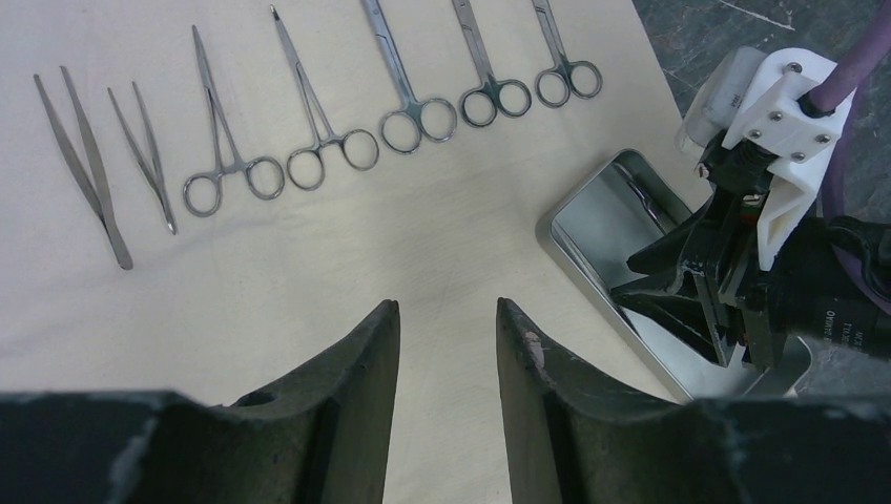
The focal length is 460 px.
How far forward must the end effector still travel before its fingertips draw even with the grey tray seen at (598,226)?
A. 7 centimeters
B. 3 centimeters
C. 14 centimeters
C
Where does the grey tray seen at (598,226) sit laterally compared with the fingertips?
A. right by 11 centimeters
B. left by 11 centimeters
A
